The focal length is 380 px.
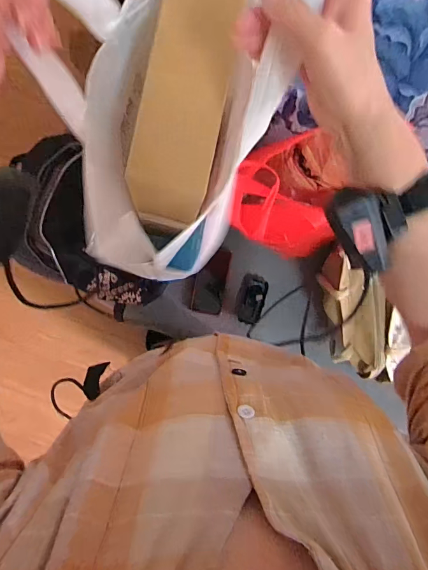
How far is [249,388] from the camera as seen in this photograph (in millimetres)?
292

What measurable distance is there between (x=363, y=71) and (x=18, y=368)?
147.2 cm

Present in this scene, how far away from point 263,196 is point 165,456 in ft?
1.33

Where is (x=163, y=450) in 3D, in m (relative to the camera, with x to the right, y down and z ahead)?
(-0.032, 0.105, 0.239)

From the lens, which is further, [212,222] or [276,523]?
[212,222]

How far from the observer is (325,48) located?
0.26 m

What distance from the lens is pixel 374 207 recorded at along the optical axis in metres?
0.27

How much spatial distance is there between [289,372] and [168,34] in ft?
1.20

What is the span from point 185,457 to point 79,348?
4.422 ft

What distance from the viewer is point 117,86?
17.22 inches

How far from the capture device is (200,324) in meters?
0.92

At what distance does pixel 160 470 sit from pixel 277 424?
0.09 meters

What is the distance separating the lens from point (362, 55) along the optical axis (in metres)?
0.26

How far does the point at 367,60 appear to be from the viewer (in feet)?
0.86

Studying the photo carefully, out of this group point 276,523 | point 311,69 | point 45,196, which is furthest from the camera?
point 45,196

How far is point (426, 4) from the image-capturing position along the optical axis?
0.61m

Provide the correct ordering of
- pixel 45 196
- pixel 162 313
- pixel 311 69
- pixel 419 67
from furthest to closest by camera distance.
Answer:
pixel 162 313, pixel 45 196, pixel 419 67, pixel 311 69

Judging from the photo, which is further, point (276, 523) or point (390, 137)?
point (390, 137)

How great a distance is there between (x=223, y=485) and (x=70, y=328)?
135.5 cm

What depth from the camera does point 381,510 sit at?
0.21 m

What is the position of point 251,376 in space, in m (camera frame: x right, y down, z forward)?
(0.031, 0.076, 0.311)

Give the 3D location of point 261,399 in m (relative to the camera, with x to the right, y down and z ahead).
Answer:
(0.036, 0.086, 0.283)

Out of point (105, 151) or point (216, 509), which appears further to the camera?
point (105, 151)
